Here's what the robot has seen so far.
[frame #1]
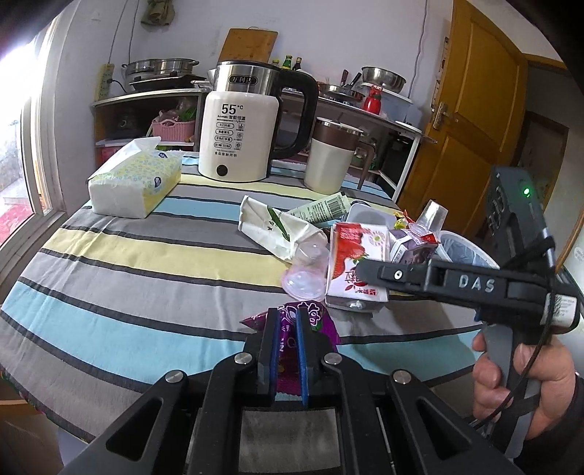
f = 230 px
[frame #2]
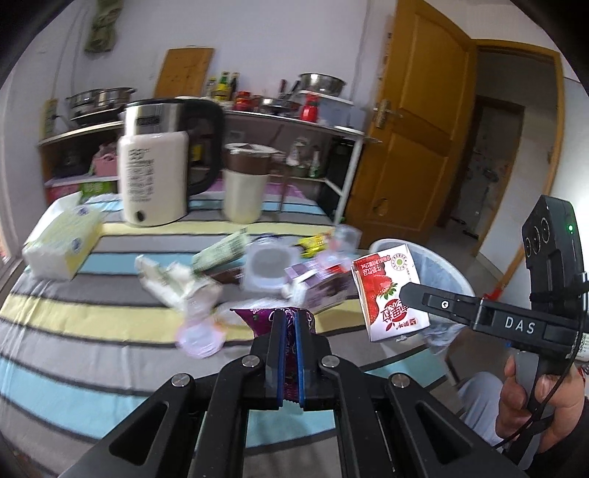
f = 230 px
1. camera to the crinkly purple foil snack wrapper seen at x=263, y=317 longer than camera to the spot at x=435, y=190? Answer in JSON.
{"result": false}
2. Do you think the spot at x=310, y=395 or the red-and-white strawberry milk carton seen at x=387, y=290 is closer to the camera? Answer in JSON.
{"result": "spot at x=310, y=395"}
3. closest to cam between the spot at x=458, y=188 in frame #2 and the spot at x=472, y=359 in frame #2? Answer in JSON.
{"result": "spot at x=472, y=359 in frame #2"}
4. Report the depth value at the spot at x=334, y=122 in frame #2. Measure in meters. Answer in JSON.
{"result_m": 1.115}
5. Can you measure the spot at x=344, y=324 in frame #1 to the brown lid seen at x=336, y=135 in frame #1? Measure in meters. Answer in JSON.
{"result_m": 0.308}
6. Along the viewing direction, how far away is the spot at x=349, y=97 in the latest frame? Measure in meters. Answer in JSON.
{"result_m": 1.202}
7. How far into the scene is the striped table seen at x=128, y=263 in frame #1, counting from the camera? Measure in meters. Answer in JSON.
{"result_m": 0.179}
